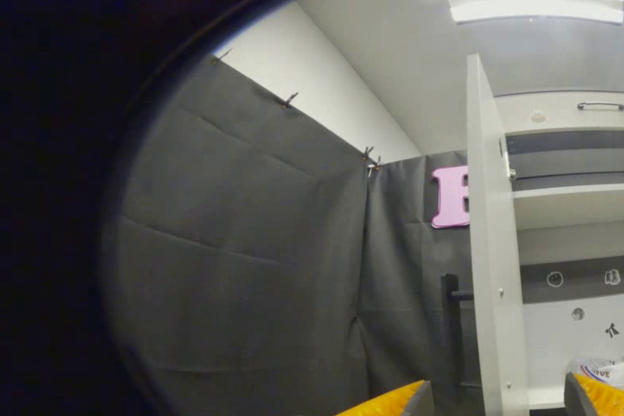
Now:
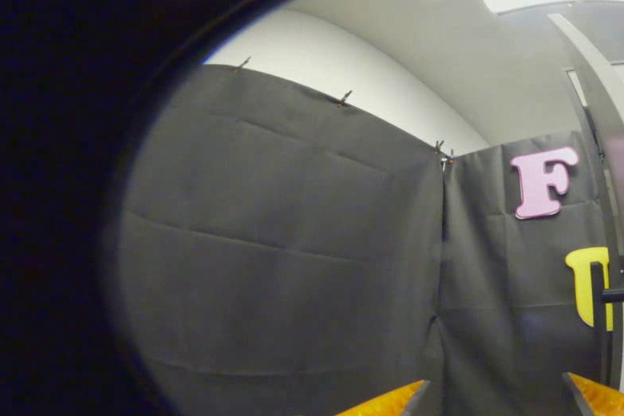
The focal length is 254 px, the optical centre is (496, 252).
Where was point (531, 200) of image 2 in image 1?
[447, 211]
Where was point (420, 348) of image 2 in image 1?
[343, 349]
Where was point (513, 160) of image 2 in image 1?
[434, 172]
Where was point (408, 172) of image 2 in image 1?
[335, 177]
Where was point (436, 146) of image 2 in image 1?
[365, 152]
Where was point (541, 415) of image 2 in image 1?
[463, 412]
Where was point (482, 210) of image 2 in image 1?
[401, 218]
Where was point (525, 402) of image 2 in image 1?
[446, 399]
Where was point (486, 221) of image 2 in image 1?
[404, 228]
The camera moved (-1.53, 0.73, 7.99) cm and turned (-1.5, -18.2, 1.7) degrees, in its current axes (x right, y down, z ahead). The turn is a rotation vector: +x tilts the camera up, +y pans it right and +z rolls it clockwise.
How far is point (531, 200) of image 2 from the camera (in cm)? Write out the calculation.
Match in image 1: (447, 211)
Lens distortion: too large to triangulate
Depth ≈ 97.5 cm
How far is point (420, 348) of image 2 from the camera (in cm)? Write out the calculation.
Match in image 1: (343, 349)
Lens distortion: too large to triangulate
Depth ≈ 87.1 cm
